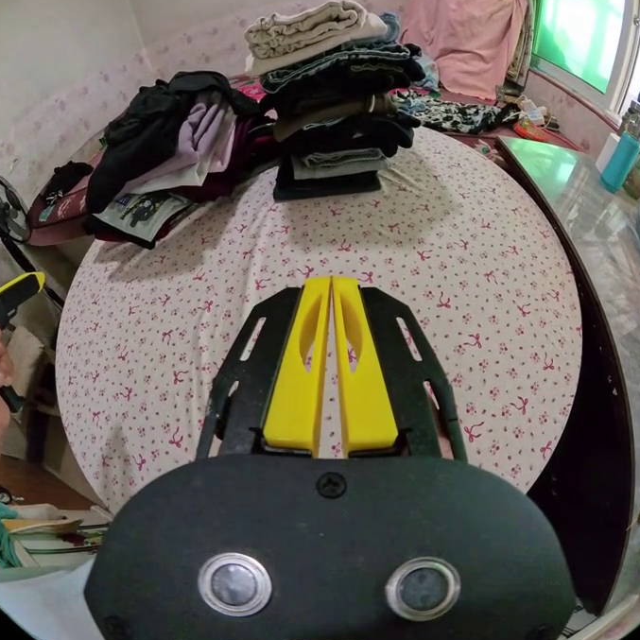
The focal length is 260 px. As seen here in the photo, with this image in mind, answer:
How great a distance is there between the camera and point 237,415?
6.9 cm

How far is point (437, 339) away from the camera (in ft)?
1.216

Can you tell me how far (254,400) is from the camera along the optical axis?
73mm

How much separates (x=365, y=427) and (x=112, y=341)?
57.5 centimetres

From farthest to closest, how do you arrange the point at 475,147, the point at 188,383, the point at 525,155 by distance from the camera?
the point at 475,147, the point at 525,155, the point at 188,383

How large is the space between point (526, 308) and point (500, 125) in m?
0.945

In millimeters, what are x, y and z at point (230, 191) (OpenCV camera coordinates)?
(-222, -304, 568)

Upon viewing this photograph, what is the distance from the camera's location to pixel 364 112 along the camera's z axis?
36.5cm

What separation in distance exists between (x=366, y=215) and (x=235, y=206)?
12.22 inches

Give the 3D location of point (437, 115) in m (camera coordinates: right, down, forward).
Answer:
(0.468, -0.790, 0.774)

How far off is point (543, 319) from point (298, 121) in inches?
21.65

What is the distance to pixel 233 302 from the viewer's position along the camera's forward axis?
1.465ft

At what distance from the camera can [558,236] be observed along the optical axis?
0.410 meters

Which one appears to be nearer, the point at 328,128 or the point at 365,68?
the point at 365,68

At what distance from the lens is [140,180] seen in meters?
0.451

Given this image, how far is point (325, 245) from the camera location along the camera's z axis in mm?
479

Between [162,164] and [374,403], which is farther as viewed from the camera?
[162,164]

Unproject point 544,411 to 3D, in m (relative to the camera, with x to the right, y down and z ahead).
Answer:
(0.323, 0.148, 0.293)

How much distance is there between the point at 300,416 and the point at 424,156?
73.8 cm

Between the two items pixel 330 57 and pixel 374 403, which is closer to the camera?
pixel 374 403

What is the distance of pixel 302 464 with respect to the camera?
54 millimetres

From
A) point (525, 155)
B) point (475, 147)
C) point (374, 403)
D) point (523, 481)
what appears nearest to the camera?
point (374, 403)

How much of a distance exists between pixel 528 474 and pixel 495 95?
156.0 cm
